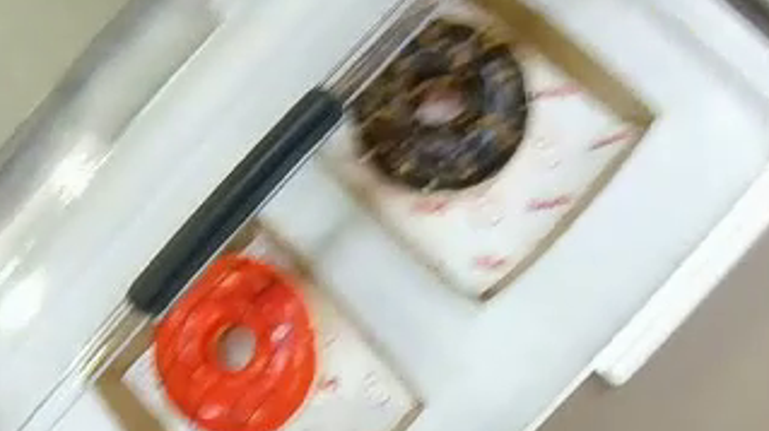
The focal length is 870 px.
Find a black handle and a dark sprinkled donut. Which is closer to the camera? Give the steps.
Black handle: at (317, 114), depth ≈ 26.5 cm
Dark sprinkled donut: at (439, 116), depth ≈ 42.9 cm
Depths: 26.5 < 42.9
Closer to the camera: black handle
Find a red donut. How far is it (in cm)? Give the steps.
Pixel: (251, 398)
Endpoints: (186, 413), (298, 286)
Size in pixels = sqrt((298 - 186)^2 + (413 - 286)^2) = 169 px
Physical size ≈ 8.5 cm
Distance = focal length * physical size / size in pixels = 870 * 8.5 / 169 = 43.8 cm
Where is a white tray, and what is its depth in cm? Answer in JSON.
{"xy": [729, 150], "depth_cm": 41.9}
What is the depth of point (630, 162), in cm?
43.0
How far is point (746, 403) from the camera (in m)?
0.418
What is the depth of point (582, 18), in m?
0.435
